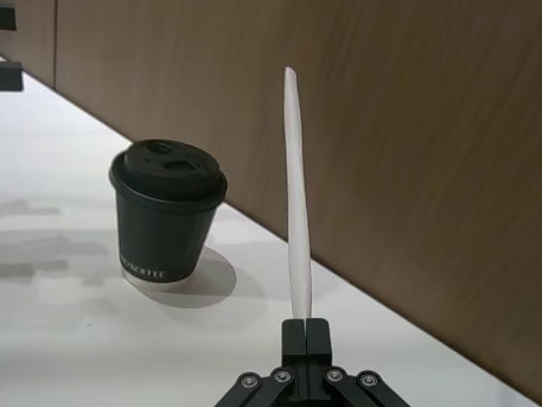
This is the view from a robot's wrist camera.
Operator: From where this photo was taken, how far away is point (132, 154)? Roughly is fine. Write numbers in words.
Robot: thirty-five centimetres
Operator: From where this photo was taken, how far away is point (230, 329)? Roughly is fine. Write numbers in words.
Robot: thirty-seven centimetres
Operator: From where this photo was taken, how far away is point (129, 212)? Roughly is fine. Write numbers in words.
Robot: thirty-four centimetres
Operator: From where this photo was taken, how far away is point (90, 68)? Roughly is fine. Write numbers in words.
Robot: sixty-four centimetres
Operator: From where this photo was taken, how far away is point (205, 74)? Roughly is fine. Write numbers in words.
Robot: fifty-two centimetres
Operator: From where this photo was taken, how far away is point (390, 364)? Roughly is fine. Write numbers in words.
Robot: thirty-eight centimetres
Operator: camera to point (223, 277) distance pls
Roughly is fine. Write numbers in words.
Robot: forty-two centimetres
